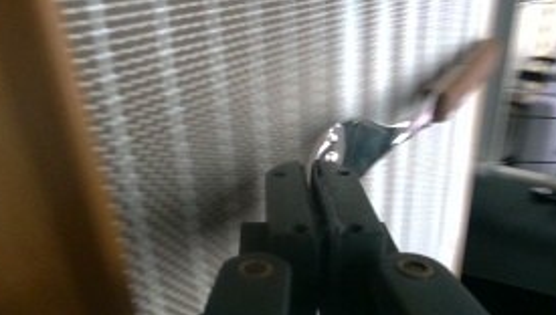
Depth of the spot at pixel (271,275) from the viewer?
I'd estimate 7 cm.

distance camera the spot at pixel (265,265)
I'd say 7 cm.

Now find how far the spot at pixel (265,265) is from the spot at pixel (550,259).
I get 200 cm.

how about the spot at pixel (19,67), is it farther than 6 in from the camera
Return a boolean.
false

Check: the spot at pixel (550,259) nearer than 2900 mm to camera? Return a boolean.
true

